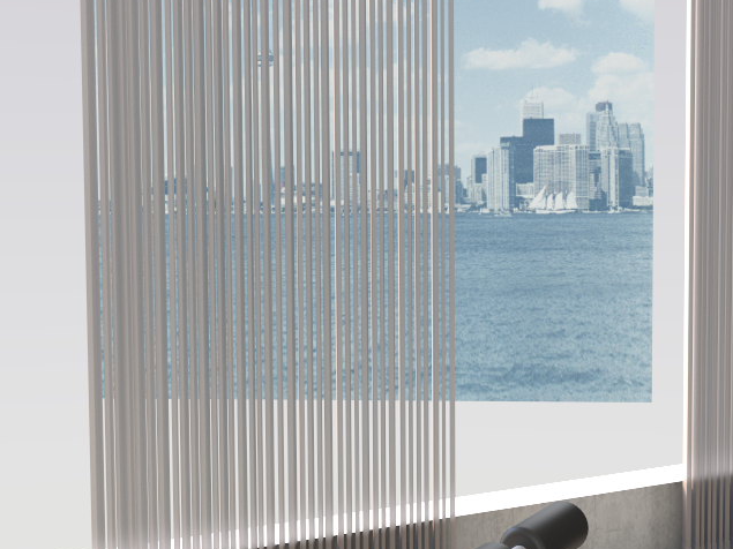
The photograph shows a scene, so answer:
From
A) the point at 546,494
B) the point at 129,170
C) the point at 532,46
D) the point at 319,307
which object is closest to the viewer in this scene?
the point at 129,170

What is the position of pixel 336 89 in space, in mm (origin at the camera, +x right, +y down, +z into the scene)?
(-86, -530, 2922)

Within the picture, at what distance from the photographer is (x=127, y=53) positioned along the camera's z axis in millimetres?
2669

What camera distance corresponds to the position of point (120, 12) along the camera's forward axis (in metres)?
2.65

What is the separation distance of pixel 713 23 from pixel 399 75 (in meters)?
1.24

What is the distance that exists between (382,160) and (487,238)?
1158 inches

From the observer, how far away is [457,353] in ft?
107

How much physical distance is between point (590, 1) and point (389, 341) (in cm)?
3046

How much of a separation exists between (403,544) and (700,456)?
46.2 inches

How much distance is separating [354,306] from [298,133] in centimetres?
53

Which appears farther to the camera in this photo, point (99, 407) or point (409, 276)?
point (409, 276)

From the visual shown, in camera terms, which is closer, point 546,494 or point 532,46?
point 546,494

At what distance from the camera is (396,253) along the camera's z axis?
32.4 metres

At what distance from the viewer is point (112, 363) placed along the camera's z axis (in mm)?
2741

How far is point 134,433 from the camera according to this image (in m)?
2.78

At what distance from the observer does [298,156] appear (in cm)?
288

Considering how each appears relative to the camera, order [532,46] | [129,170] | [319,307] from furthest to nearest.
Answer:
[532,46], [319,307], [129,170]

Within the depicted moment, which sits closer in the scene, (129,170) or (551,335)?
(129,170)

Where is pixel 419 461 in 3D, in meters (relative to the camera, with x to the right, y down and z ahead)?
(0.16, 0.57, 3.10)

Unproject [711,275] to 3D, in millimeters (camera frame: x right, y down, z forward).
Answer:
(1203, 2, 3567)

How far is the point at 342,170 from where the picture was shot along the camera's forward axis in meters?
32.4

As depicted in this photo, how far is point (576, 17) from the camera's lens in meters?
31.5

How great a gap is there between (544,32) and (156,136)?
1196 inches
